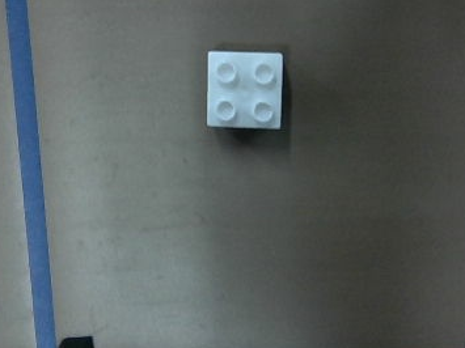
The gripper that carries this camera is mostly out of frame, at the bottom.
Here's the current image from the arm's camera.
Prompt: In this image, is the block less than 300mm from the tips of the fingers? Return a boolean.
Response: true

